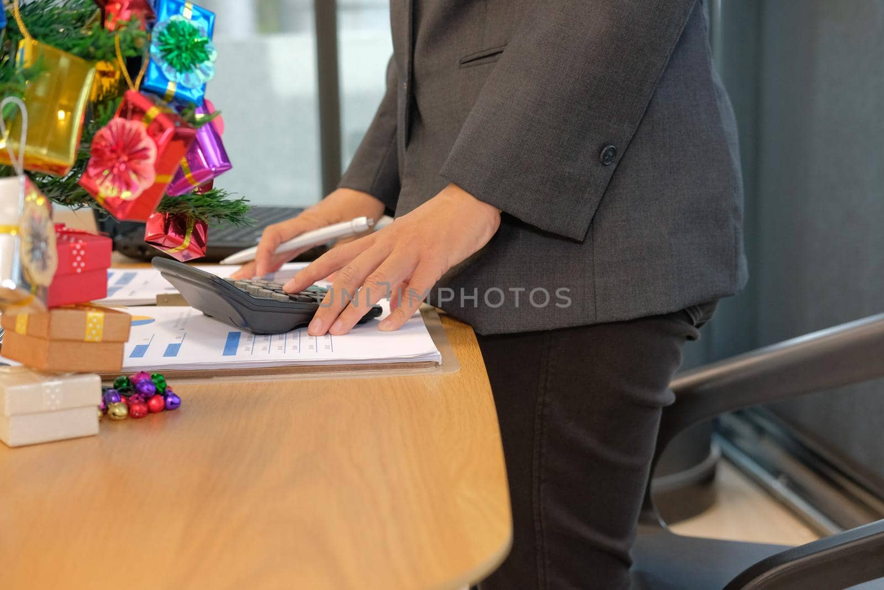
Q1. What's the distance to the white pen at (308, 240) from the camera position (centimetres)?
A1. roughly 112.4cm

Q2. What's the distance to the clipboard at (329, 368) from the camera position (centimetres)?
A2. roughly 85.5cm

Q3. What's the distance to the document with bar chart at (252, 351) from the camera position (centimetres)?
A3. roughly 87.5cm

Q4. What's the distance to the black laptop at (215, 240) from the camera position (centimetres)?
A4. roughly 138.3cm

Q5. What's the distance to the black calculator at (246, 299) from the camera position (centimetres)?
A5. roughly 88.4cm

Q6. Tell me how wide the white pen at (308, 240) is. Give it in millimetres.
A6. roughly 12mm

